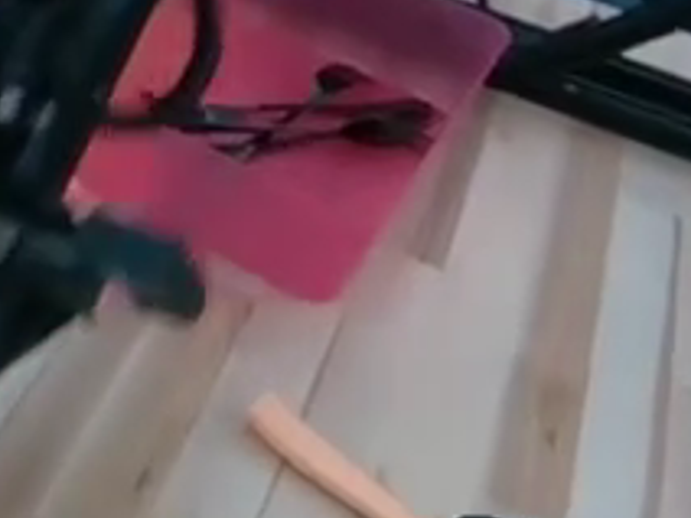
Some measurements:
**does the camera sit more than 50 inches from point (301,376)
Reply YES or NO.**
NO

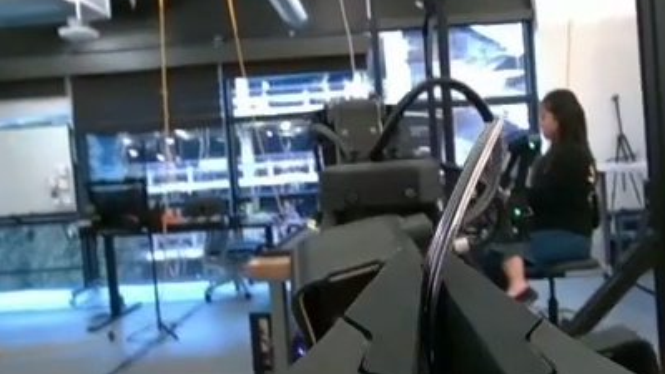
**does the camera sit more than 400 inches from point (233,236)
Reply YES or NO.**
NO

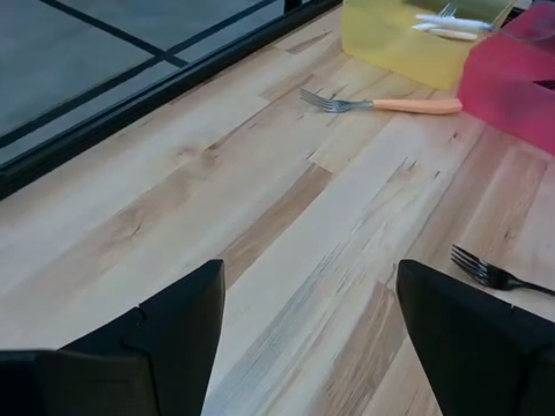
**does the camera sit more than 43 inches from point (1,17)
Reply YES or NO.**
YES

